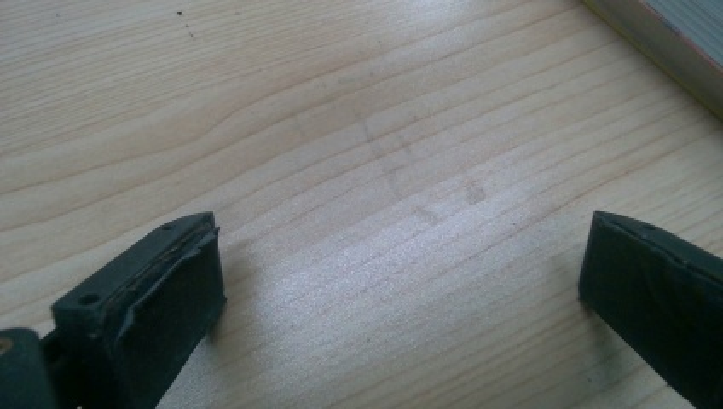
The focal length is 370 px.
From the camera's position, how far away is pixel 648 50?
4.95 inches

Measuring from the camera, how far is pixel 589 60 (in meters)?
0.128

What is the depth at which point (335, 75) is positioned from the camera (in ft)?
0.413

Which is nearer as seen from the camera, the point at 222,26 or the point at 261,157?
the point at 261,157

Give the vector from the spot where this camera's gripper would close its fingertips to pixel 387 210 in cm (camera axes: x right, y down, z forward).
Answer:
(-0.2, -0.6, -0.7)

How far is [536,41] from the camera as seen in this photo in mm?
132

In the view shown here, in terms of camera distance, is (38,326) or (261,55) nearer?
(38,326)

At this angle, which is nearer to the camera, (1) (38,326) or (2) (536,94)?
(1) (38,326)

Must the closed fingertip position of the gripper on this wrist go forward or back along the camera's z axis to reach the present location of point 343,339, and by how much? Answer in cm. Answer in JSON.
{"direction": "back", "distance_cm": 2.1}

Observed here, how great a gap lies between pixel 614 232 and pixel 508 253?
2.8 centimetres

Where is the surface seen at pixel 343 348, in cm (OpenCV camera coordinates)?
(-0.5, 3.6, 9.2)

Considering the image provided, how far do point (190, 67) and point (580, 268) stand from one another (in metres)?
0.138

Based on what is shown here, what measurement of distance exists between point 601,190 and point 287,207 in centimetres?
9.2

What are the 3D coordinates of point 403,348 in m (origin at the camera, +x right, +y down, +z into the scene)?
(0.010, 0.036, 0.092)

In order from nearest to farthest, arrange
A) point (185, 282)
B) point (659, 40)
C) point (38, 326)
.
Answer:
point (185, 282) → point (38, 326) → point (659, 40)

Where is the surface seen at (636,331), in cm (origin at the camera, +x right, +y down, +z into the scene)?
(5.5, 2.5, 7.4)

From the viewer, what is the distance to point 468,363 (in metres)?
0.090

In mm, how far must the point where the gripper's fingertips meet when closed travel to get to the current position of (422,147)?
27

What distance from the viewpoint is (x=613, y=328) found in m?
0.082

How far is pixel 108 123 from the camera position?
0.119 meters

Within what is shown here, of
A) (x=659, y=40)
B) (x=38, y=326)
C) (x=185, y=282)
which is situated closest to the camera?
(x=185, y=282)

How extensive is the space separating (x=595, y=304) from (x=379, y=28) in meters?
0.112

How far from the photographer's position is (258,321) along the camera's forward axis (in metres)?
0.095

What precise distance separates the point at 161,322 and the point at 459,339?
6.7 cm

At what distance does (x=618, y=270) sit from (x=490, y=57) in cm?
8.4

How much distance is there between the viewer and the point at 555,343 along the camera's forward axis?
0.092 m

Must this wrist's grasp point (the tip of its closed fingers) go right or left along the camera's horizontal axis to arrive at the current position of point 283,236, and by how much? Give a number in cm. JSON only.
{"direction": "left", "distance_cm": 3.1}
